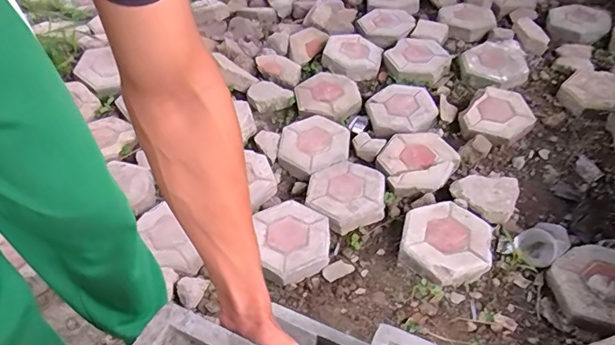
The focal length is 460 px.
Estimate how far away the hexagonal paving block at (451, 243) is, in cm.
108.9
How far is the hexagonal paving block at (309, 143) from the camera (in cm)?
133.3
